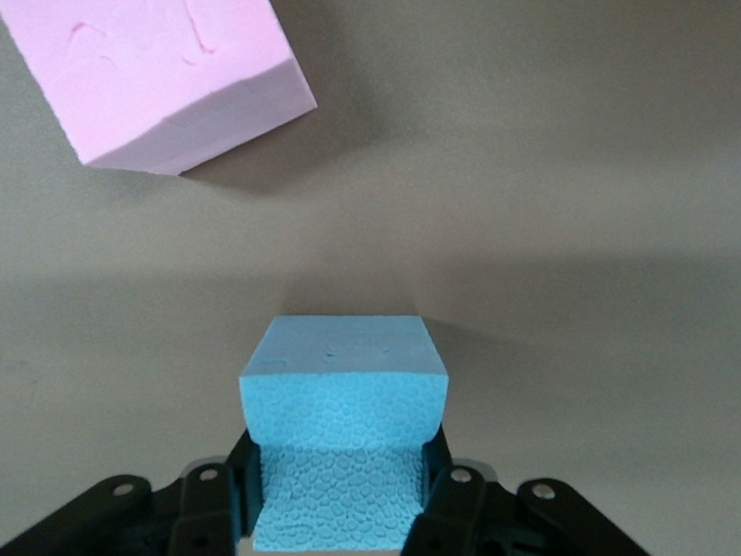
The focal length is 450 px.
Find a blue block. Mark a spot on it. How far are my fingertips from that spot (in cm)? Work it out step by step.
Where the fingertips would meet: at (346, 452), depth: about 16.4 cm
Blue block: at (343, 393), depth: about 12.8 cm
Ahead = object depth - fingertip depth = 12.8 - 16.4 = -3.6 cm
Right of the fingertips: about 0.1 cm
Down from the fingertips: about -3.1 cm
Distance = sqrt(ahead^2 + right^2 + down^2) = sqrt((-3.6)^2 + 0.1^2 + (-3.1)^2) = 4.8 cm
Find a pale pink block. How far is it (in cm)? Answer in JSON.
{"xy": [155, 86], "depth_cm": 11.2}
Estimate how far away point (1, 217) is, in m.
0.177
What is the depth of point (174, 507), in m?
0.109
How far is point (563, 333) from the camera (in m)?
0.185
